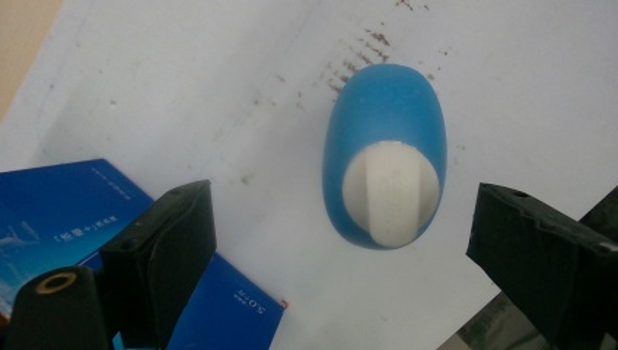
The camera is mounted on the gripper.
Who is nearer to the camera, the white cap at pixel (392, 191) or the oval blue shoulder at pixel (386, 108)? The white cap.
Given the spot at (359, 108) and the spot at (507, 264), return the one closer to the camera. The spot at (507, 264).
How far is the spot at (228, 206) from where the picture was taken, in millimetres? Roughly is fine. 319 mm.
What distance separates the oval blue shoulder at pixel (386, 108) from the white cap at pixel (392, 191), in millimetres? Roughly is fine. 39 mm.
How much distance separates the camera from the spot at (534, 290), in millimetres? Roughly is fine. 73 mm.
